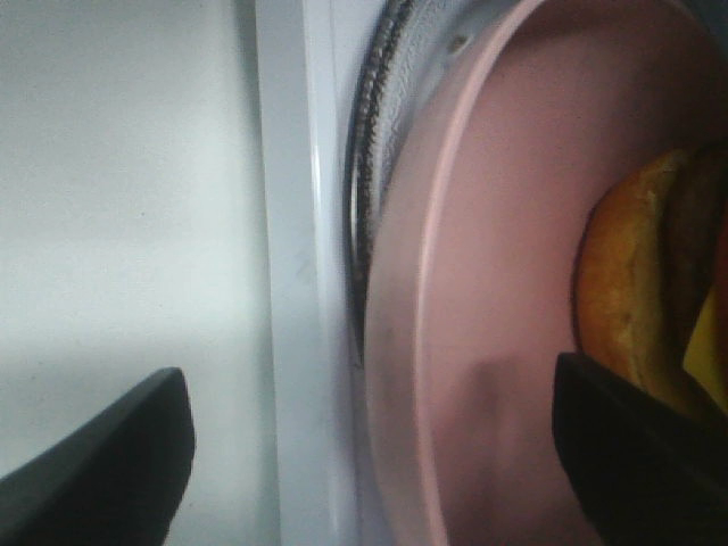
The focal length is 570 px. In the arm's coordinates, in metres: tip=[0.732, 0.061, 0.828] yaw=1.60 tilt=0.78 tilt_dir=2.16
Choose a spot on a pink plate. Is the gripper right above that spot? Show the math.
Pink plate: at (572, 91)
Where the gripper would land: (320, 387)
Offset right in the image ~ 0.077 m
Offset up in the image ~ 0.081 m
Image right, in the arm's axes = (cos(yaw), sin(yaw)) = (cos(1.60), sin(1.60)) = (-0.029, 1.000)
Image up, in the arm's axes = (-sin(yaw), cos(yaw)) = (-1.000, -0.029)
Move = offset right * image right + offset up * image up = 0.077 * (-0.029, 1.000) + 0.081 * (-1.000, -0.029) = (-0.083, 0.075) m
New position = tip + move = (0.732, 0.061) + (-0.083, 0.075) = (0.649, 0.136) m
Distance to move = sqrt((-0.083)**2 + 0.075**2) = 0.112 m
Lined up (within 0.02 m)? 0.112 >= 0.02, so no
